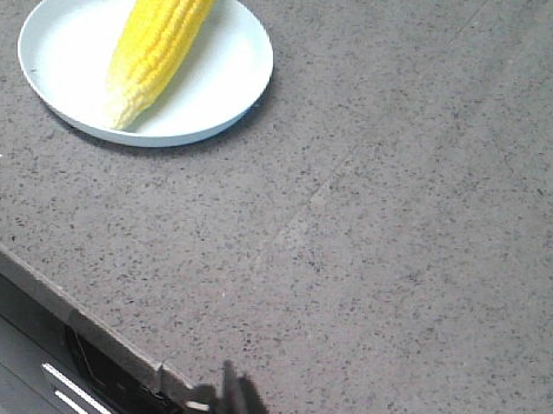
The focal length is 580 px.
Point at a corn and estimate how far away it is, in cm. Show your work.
Position in the image: (160, 32)
Edge pixels: (118, 41), (175, 70)
Span in the image = sqrt((175 - 118)^2 + (70 - 41)^2) = 64 px
Real span ≈ 4.3 cm
Distance from the camera = focal length * real span / span in the image = 580 * 4.3 / 64 = 39.0 cm
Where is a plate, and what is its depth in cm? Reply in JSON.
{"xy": [68, 35], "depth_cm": 44.6}
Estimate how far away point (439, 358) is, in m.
0.336
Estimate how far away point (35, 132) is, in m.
0.397
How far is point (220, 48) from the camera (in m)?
0.454
